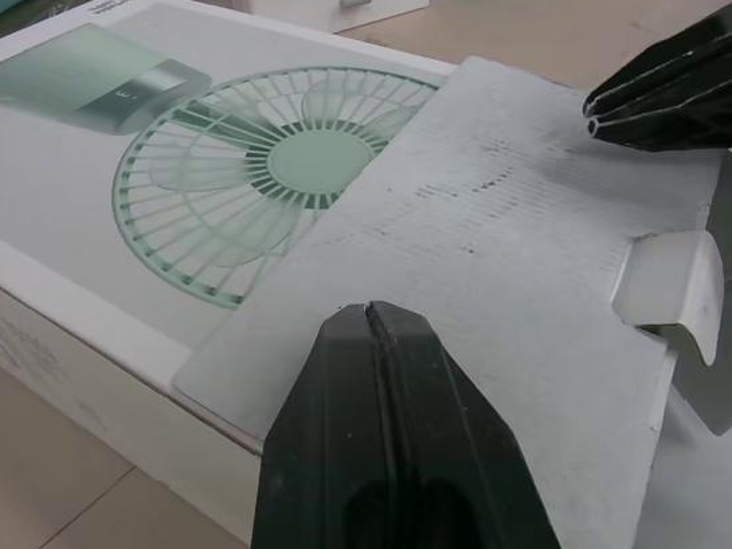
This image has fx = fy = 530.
farther from camera: the point at x=12, y=363 or the point at x=58, y=253?
the point at x=12, y=363
farther from camera: the point at x=243, y=363 or the point at x=118, y=193?
the point at x=118, y=193
Depth of the point at x=633, y=78 from the viewer? No need to be exact.
Somewhere near 13 centimetres.
Guess how far the point at x=310, y=254 is from the lens. No need to be exact.
12 centimetres from the camera.
How far off is the point at x=473, y=277 from whoever took this picture? No need to be exact.
11 centimetres, roughly.
Taking depth into account, what's the distance between the point at x=473, y=277 and the point at x=243, y=363? No need to be exact.
Just about 5 centimetres.
How far does the point at x=12, y=363 sit from the point at x=58, y=253? No need to be exact.
Roughly 6 centimetres in a straight line.
